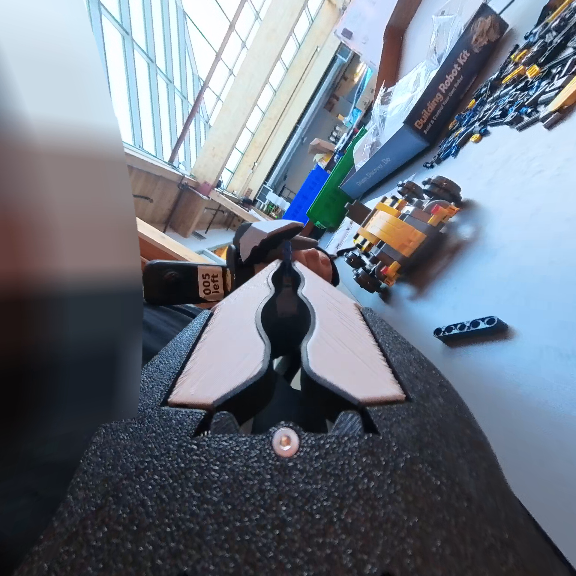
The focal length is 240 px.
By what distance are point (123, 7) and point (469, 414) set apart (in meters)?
6.369

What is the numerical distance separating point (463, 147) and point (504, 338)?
0.279m

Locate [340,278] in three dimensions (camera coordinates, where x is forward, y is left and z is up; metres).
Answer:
(0.446, -0.097, 0.017)

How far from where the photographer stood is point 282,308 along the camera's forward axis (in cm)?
23.2

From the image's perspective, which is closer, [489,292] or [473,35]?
[489,292]

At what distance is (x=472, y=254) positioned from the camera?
18.3 centimetres

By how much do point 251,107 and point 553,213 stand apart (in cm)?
602.2

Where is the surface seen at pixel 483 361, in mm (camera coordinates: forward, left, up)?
(131, -106, -40)

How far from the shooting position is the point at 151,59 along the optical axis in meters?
4.448

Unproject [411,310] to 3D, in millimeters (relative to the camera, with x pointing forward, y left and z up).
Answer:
(209, -107, -20)

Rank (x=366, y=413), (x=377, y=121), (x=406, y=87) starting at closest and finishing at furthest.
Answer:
(x=366, y=413), (x=406, y=87), (x=377, y=121)

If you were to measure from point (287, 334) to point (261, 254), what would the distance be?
0.202 m

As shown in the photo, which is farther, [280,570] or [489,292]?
[489,292]

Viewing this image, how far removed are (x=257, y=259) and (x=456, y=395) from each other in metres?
0.176

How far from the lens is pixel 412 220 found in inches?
8.85

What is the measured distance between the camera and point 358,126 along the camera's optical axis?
148.58 inches

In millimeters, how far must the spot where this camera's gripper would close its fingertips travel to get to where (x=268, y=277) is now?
38

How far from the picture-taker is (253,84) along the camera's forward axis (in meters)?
4.763

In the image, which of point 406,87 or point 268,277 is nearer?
point 268,277

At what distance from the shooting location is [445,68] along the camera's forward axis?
1.231 ft

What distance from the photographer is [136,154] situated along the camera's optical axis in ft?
12.252

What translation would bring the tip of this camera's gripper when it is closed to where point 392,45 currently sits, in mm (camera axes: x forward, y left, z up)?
(512, -287, 653)

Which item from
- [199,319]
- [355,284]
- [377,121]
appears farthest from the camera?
[377,121]

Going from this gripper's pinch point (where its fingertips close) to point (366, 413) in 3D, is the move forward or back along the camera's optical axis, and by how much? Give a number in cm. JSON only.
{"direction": "back", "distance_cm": 9.1}

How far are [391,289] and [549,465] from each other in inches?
7.23

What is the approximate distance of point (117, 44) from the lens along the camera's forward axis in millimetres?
3824

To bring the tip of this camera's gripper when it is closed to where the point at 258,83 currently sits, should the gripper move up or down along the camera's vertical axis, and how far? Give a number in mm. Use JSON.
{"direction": "up", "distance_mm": 4020}
